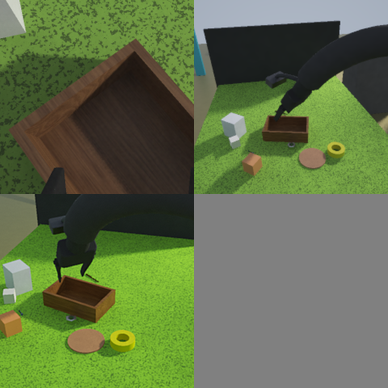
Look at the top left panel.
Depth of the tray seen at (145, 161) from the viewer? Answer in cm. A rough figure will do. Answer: 21 centimetres
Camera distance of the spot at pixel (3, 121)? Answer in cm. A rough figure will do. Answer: 23 centimetres
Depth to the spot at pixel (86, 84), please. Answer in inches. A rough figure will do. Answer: 7 inches
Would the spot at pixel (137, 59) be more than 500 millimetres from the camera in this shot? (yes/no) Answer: no
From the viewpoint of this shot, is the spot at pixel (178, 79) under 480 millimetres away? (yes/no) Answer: yes
